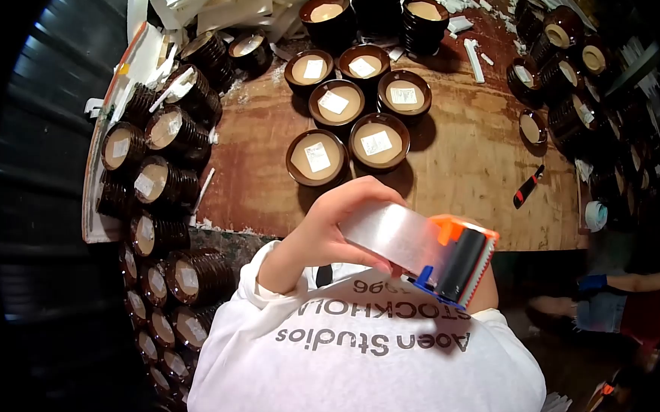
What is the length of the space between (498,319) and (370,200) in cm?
29.7

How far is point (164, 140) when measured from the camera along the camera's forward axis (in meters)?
0.519

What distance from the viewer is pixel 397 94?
565 millimetres

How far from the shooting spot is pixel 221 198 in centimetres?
71.9

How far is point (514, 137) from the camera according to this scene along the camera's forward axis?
591 millimetres

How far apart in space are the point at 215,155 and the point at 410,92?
2.180 ft

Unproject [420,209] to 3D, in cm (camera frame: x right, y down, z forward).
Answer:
(25.8, 1.0, 62.7)

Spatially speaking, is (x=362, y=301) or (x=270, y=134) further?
(x=270, y=134)

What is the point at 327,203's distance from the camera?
0.197m

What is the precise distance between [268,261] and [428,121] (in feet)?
2.044

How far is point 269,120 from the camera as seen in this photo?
2.361 ft

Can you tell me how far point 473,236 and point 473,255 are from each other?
1.4 centimetres

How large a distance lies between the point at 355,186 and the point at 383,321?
0.483ft

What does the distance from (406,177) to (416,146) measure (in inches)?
4.07

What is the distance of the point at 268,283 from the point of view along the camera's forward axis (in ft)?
0.874

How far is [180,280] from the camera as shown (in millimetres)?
526

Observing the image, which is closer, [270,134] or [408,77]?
[408,77]

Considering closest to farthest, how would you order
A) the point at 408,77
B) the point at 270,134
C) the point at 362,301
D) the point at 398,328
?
the point at 398,328 → the point at 362,301 → the point at 408,77 → the point at 270,134

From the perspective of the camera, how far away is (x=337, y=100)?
58.8 centimetres

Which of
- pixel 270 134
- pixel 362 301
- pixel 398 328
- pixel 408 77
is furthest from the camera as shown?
pixel 270 134

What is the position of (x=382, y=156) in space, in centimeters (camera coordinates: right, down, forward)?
(13.2, -12.5, 56.3)

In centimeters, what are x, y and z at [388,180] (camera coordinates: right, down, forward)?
(16.5, -7.4, 64.1)
